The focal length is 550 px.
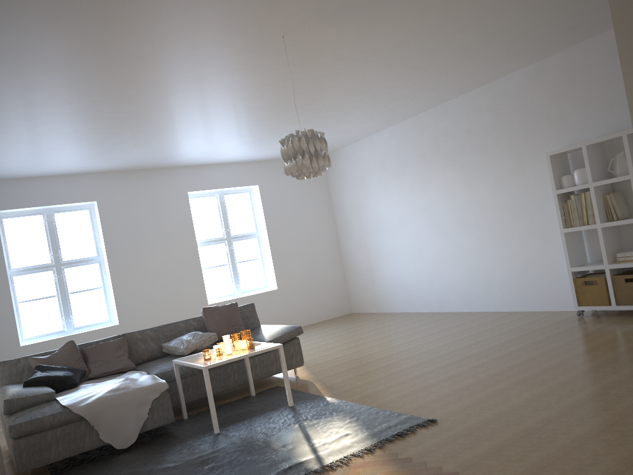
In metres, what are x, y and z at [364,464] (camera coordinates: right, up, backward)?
(0.26, -1.18, -2.97)

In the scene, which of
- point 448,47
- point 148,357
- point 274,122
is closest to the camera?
point 448,47

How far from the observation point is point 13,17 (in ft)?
10.1

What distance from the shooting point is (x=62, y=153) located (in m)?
6.19

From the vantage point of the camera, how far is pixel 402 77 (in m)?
5.68

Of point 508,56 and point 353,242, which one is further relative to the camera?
point 353,242

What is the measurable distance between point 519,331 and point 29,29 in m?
4.92

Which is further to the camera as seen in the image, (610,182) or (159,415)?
(610,182)

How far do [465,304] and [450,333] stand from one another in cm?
136

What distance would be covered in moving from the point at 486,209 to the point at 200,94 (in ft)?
12.6

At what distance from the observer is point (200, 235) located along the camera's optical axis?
8513 millimetres

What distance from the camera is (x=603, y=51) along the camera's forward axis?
17.9 feet

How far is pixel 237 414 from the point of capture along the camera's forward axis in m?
4.42

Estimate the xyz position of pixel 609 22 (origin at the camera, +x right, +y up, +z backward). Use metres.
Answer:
(2.75, 2.10, -5.14)

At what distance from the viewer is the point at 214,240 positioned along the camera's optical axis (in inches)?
338

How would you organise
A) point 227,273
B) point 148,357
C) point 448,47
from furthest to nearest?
1. point 227,273
2. point 148,357
3. point 448,47

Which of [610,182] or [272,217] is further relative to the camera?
[272,217]

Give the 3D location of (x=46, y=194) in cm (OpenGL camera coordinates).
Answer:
(-352, 67, -716)

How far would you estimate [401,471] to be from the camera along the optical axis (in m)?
2.79

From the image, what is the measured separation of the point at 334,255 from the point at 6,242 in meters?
4.96

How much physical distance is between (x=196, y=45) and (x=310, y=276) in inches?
224

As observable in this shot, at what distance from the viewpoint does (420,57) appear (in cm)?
514

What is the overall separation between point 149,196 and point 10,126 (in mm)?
3000
